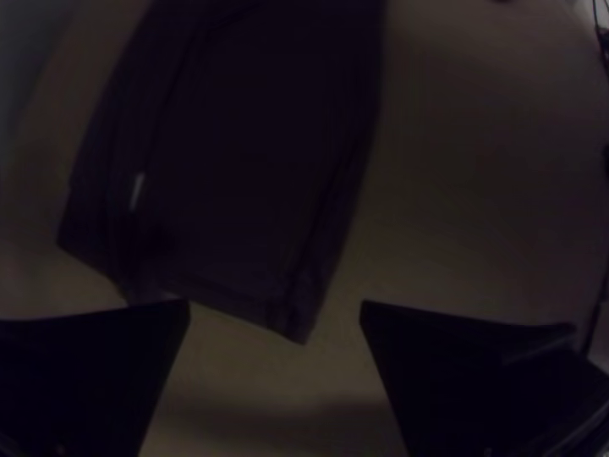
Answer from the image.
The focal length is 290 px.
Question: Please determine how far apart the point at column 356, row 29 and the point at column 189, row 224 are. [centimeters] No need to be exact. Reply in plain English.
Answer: It's about 22 cm.

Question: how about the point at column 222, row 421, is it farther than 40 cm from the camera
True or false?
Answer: False

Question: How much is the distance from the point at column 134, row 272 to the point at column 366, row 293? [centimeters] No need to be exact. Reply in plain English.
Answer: Estimated: 18 cm.

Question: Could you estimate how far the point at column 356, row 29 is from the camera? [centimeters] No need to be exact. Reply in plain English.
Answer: It's 21 cm away.

